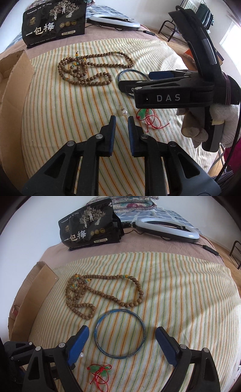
What depth would a depth sensor at the camera report for the surface at [80, 243]? Give it in inches. Answer in JSON.
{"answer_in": 10.1}

Measure the straight-line distance from the surface at [82, 284] to the surface at [46, 294]. Give it in inches. Answer in JSON.
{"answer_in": 5.1}

How far away from the viewer does the surface at [151, 240] sit? Give it in inches. Answer in JSON.
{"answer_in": 8.4}

What is the Euclidean distance between the surface at [186, 295] and the surface at [93, 274]? Give it in inches. Answer in JSON.
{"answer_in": 7.0}

Okay, the surface at [186, 295] versus the surface at [46, 294]: which one's closer to the camera? Answer in JSON.
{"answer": "surface at [186, 295]"}

